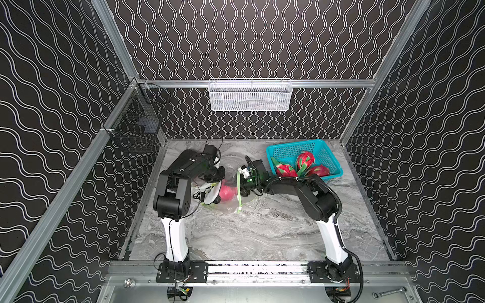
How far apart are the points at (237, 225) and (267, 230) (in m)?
0.139
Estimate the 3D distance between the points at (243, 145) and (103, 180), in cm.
74.2
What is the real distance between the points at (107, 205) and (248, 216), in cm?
59.9
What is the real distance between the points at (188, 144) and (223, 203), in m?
0.487
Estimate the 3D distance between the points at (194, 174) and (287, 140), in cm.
80.8
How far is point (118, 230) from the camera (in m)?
0.832
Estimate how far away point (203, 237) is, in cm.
85.4
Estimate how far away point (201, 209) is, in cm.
93.5
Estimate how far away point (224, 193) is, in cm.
88.0
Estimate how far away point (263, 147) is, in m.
1.213
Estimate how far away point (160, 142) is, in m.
1.255
